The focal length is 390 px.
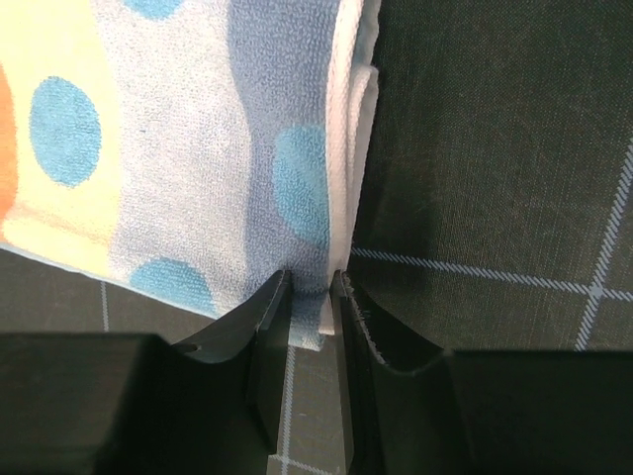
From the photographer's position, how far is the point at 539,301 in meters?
0.131

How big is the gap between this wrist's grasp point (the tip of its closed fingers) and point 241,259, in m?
0.028

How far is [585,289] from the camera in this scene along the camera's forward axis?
4.93 inches

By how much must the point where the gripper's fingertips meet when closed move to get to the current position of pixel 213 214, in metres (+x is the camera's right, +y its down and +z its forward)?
(-0.038, -0.027, 0.003)

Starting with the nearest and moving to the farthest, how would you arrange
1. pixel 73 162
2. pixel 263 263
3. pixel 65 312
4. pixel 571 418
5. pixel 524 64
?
1. pixel 571 418
2. pixel 524 64
3. pixel 263 263
4. pixel 73 162
5. pixel 65 312

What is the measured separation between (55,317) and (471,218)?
22.9cm

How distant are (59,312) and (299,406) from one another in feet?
0.492

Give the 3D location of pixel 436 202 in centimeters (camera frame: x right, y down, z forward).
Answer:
(4.2, -1.2, 13.6)

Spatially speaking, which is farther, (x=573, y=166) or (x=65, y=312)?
(x=65, y=312)

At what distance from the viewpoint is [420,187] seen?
5.39 inches

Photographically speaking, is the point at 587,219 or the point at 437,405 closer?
the point at 437,405

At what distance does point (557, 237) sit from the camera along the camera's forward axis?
125 millimetres

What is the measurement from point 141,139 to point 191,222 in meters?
0.039

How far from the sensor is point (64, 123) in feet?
0.544

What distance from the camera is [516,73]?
0.393ft

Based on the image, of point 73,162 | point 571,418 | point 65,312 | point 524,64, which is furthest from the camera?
point 65,312

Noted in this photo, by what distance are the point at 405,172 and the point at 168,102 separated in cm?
9.3

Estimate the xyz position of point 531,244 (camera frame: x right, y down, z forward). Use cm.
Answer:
(7.1, 0.3, 12.8)

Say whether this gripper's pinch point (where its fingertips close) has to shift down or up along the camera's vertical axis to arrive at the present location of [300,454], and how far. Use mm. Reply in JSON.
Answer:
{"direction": "down", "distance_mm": 84}

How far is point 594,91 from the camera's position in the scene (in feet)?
0.373

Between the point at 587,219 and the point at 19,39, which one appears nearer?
the point at 587,219

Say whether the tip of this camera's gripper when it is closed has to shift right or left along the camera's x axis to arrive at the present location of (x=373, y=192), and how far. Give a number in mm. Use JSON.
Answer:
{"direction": "right", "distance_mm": 23}

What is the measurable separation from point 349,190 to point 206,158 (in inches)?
2.27

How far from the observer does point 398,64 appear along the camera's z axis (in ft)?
0.430

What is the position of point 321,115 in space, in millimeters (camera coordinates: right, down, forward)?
(1, -39, 123)

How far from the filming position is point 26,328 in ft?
0.766

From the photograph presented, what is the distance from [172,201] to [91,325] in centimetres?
10.7
